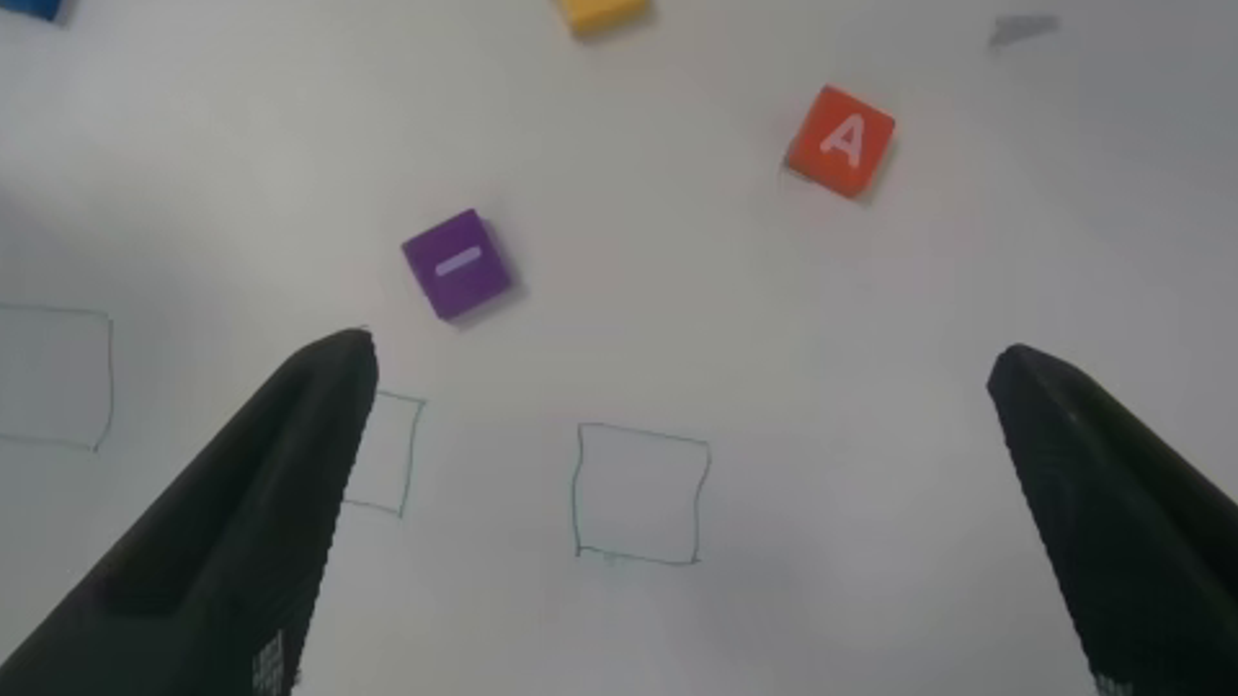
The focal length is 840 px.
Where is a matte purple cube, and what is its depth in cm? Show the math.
Pixel: (455, 261)
Endpoints: (439, 228), (477, 304)
Size in the image = √((477 − 439)² + (304 − 228)²) = 85 px
Physical size ≈ 3.0 cm
Distance = focal length × physical size ÷ size in the image = 840 × 3.0 ÷ 85 = 29.6 cm
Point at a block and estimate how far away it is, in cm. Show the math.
Pixel: (844, 135)
Endpoints: (820, 184), (861, 103)
Size in the image = √((861 − 820)² + (184 − 103)²) = 91 px
Physical size ≈ 3.2 cm
Distance = focal length × physical size ÷ size in the image = 840 × 3.2 ÷ 91 = 29.5 cm
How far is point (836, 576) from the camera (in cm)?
32.1
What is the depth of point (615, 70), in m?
0.316
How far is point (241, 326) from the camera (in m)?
0.309
